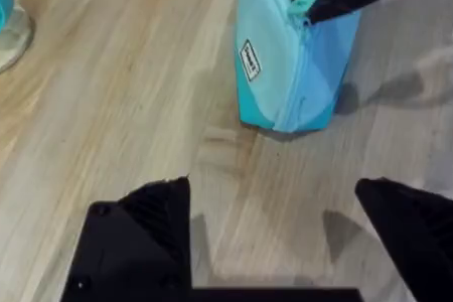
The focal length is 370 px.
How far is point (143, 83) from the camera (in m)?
0.37
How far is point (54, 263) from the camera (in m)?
0.32
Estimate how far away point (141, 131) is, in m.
0.35
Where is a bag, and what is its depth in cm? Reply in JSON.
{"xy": [291, 53], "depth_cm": 25.5}
